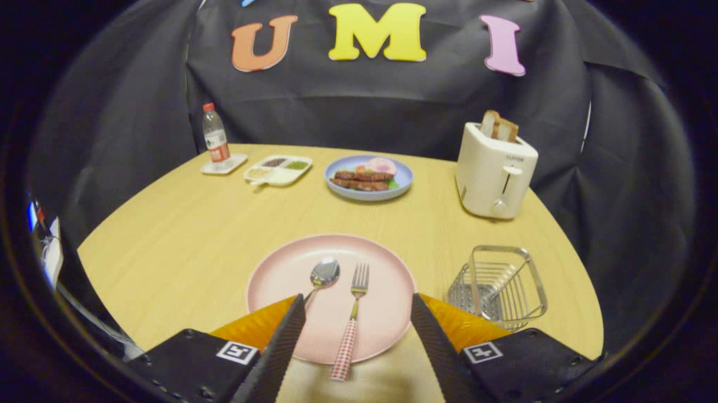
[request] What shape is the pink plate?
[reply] Round
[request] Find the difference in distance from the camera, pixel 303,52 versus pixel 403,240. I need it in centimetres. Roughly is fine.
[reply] 28
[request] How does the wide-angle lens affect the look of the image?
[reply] The view is curved and distorted, with dark corners around the edges.
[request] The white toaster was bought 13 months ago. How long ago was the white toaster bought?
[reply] 13 months ago
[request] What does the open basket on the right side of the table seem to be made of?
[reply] Metal wire
